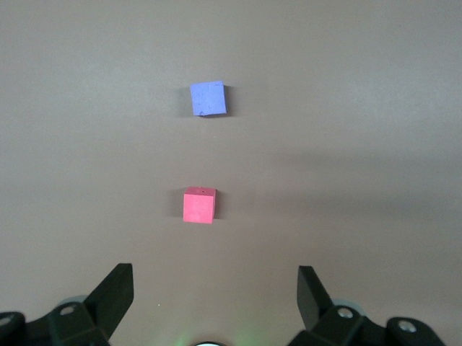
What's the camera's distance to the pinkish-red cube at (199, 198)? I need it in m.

That's 0.564 m.

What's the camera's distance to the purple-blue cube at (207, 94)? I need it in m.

That's 0.525 m.

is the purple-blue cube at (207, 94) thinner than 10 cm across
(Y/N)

Y

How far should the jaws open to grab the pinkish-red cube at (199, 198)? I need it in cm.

The pinkish-red cube at (199, 198): about 6.3 cm.

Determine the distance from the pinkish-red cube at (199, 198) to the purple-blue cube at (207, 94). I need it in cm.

approx 20.4 cm

